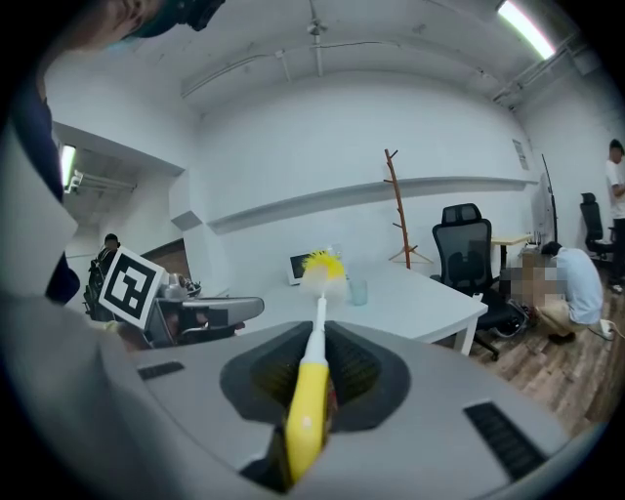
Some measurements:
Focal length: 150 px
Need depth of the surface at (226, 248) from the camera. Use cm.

153.1 cm.

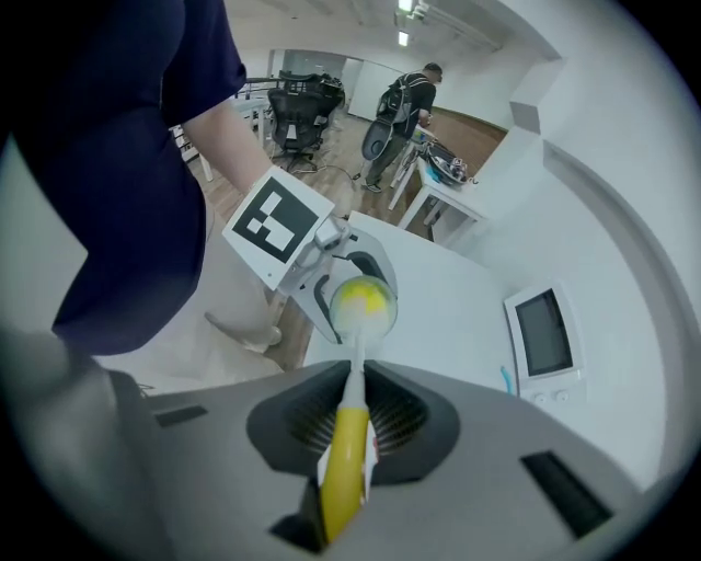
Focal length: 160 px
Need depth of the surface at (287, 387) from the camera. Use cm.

6.2 cm.

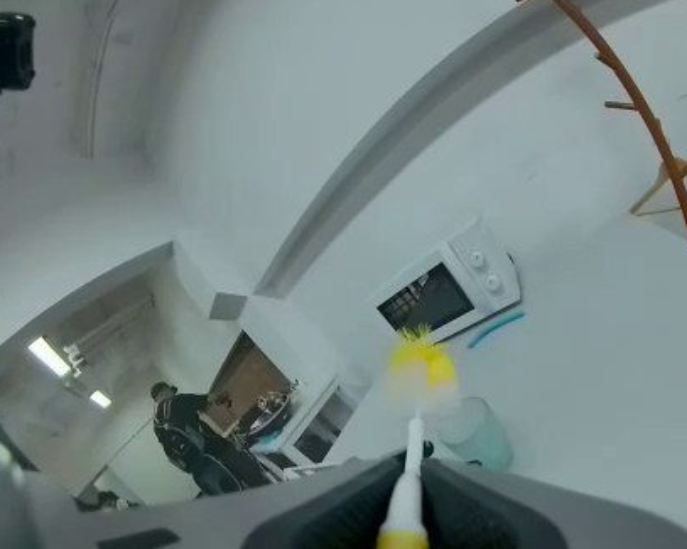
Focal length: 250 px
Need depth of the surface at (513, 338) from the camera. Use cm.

46.3 cm.

